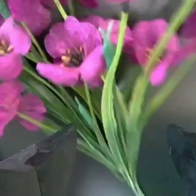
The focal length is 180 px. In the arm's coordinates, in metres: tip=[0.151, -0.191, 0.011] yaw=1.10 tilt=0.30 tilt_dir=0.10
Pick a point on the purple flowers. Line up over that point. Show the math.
Purple flowers: pixel (67, 49)
Spot straight below the gripper: (117, 114)
Gap right in the picture ≈ -0.028 m
Gap up in the picture ≈ 0.046 m
Picture right, in the arm's axes = (cos(yaw), sin(yaw)) = (cos(1.10), sin(1.10)) = (0.454, 0.891)
Picture up, in the arm's axes = (-sin(yaw), cos(yaw)) = (-0.891, 0.454)
Move = gap right × picture right + gap up × picture up = -0.028 × (0.454, 0.891) + 0.046 × (-0.891, 0.454) = (-0.054, -0.004) m
New position = tip + move = (0.151, -0.191) + (-0.054, -0.004) = (0.097, -0.195) m
Distance to move = √((-0.054)² + (-0.004)²) = 0.054 m
Lined up before moving (within 0.02 m)? 0.054 ≥ 0.02, so no
